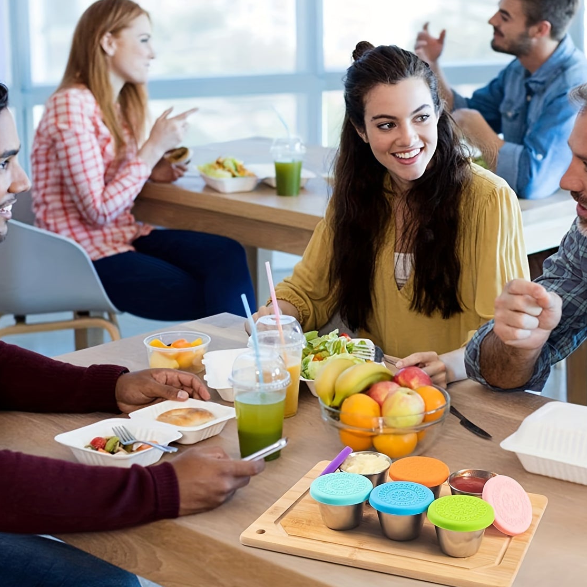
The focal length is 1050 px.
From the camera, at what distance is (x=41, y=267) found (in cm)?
309

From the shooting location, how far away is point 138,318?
4734mm

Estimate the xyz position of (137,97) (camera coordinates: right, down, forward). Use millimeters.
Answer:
(-527, -663, 3537)

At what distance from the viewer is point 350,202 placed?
2234 millimetres

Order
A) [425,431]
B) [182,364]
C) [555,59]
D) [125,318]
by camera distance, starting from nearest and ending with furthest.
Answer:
[425,431] → [182,364] → [555,59] → [125,318]

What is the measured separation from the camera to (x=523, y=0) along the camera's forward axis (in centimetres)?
366

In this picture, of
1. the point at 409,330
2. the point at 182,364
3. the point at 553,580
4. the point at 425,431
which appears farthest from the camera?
the point at 409,330

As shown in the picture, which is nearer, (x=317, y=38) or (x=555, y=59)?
(x=555, y=59)

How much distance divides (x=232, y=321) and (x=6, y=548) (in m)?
0.67

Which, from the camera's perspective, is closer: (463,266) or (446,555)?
(446,555)

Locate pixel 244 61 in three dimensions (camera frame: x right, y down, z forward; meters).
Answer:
(-0.25, -1.17, 5.30)

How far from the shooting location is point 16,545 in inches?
65.1

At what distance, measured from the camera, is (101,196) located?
10.7 feet

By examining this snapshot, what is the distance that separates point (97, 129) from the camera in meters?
3.32

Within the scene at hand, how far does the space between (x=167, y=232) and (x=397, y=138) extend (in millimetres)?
1501

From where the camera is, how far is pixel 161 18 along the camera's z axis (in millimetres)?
5093

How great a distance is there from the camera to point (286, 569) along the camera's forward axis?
1203 mm

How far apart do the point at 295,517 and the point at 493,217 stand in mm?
998

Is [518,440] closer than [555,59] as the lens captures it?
Yes

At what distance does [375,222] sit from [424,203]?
12 cm

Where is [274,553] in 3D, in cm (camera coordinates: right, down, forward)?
(-2, 31, 124)

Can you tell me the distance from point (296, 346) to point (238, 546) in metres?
0.42

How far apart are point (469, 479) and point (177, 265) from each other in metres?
2.19
